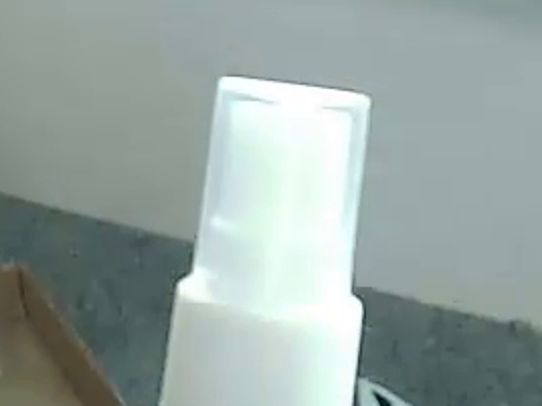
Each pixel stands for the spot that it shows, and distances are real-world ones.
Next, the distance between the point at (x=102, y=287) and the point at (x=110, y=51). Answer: approximately 151 millimetres
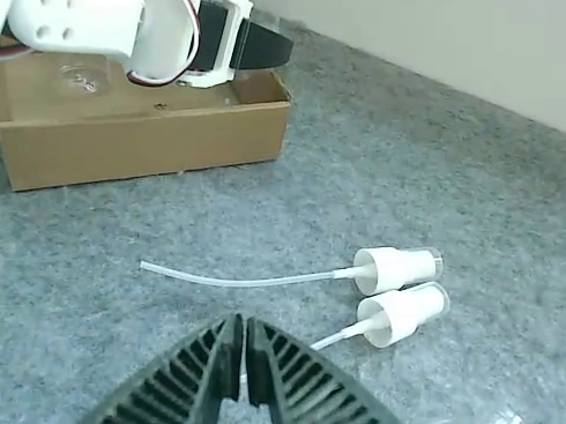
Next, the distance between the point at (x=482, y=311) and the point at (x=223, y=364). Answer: approximately 186 millimetres
